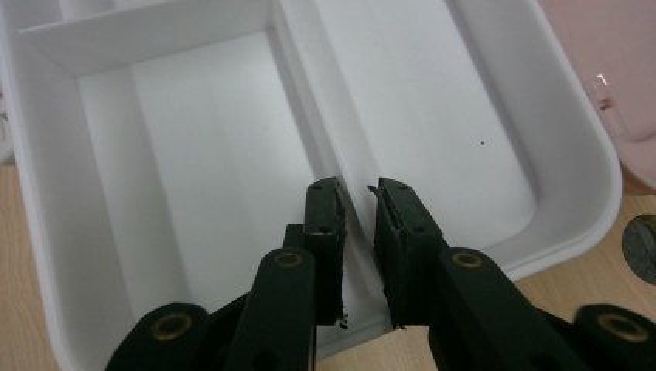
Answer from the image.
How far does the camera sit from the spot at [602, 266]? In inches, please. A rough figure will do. 9 inches
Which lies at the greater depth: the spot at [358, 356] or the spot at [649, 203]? the spot at [649, 203]
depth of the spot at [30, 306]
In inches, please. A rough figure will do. 8 inches
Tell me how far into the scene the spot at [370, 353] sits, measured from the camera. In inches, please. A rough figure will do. 8 inches
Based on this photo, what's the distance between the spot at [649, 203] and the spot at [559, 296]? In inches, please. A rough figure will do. 4 inches
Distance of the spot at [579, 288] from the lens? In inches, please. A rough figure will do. 9 inches
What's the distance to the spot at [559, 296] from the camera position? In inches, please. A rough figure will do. 9 inches
